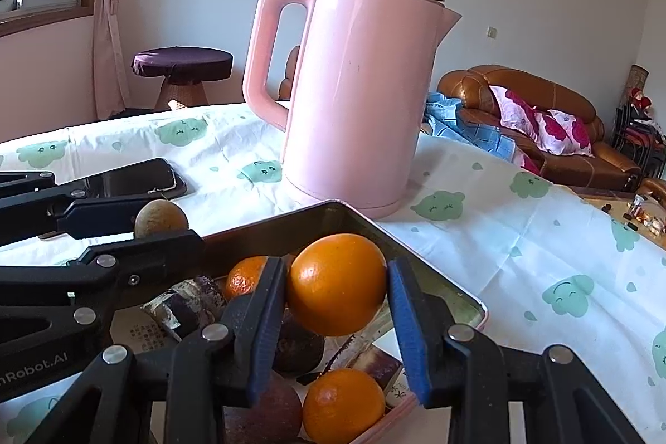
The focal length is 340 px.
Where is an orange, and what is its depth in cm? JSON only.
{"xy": [338, 278], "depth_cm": 10.7}
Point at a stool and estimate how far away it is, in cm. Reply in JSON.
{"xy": [183, 67], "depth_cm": 167.0}
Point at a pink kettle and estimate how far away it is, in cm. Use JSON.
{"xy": [375, 30], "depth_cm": 26.1}
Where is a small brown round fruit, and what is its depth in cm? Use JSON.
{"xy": [161, 216], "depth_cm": 13.2}
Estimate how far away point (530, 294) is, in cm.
26.5
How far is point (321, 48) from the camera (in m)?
0.289
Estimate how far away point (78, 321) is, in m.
0.069
